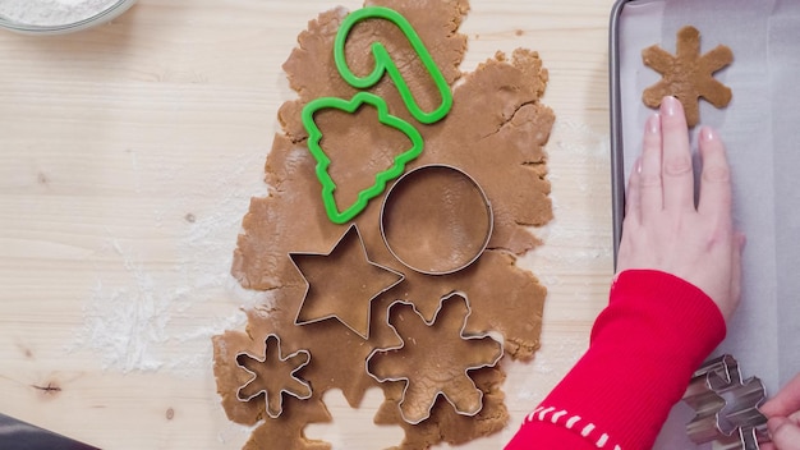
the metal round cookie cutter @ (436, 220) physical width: 9.0 cm.
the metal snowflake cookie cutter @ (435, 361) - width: 10.3 cm.
